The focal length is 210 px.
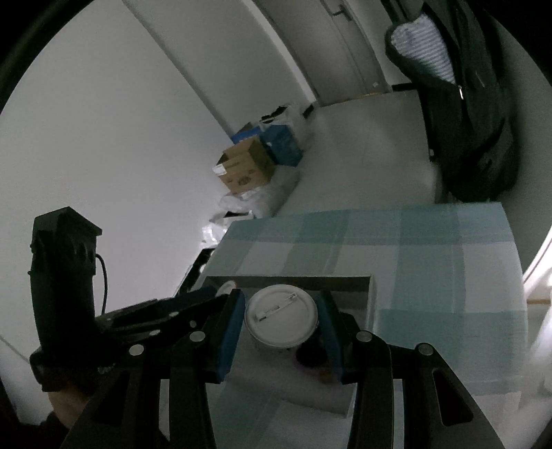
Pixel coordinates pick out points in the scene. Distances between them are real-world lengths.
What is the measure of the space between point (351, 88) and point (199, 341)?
2.51 metres

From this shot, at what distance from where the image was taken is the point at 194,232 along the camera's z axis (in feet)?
3.57

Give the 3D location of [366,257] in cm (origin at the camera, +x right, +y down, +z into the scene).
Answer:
(9.3, 1.9, 21.9)

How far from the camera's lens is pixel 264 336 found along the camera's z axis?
0.357 ft

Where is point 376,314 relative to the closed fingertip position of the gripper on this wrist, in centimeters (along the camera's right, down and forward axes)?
(8.6, 3.1, 4.3)

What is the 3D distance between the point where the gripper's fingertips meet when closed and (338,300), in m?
0.07

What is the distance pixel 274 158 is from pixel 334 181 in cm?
40.1

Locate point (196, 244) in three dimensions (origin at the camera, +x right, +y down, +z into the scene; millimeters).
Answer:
(-465, 24, 1098)

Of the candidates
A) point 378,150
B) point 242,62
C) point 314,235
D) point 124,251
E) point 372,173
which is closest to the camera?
point 314,235

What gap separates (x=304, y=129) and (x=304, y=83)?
1047 mm

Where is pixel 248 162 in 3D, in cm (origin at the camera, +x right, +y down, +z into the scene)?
(-16.5, -39.5, 102.6)

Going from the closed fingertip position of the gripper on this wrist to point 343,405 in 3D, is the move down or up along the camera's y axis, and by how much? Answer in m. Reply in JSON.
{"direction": "down", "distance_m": 0.098}

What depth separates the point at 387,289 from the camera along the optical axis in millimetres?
183

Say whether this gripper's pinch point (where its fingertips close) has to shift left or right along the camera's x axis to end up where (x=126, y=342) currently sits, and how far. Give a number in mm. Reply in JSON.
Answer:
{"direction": "left", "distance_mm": 87}

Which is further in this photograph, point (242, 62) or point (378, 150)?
point (242, 62)

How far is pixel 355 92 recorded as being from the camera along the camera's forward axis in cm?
179.2

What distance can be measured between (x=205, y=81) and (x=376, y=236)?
1.45 m

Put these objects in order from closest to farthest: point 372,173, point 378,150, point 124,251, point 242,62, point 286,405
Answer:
point 286,405 → point 124,251 → point 372,173 → point 378,150 → point 242,62

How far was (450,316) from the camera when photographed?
130mm

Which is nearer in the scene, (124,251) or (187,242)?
(124,251)

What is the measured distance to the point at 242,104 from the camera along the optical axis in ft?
4.31

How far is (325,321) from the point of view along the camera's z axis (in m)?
0.10

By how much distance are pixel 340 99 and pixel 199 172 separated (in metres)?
1.84

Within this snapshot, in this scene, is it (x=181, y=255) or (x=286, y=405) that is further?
(x=181, y=255)

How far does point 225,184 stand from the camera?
45.36 inches

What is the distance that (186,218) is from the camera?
1.05 metres

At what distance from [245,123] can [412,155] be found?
1.12 meters
